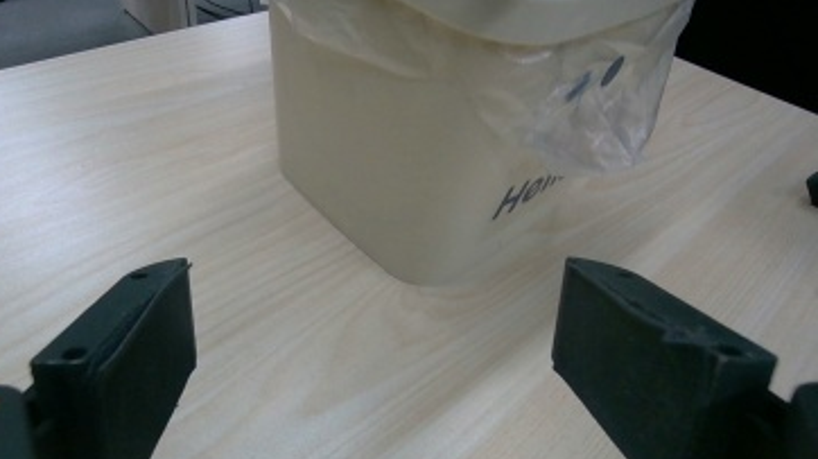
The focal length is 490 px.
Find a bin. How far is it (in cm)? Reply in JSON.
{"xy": [471, 89], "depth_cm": 16.8}
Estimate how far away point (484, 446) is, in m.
0.200
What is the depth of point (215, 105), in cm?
35.4
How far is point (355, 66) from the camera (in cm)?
20.2
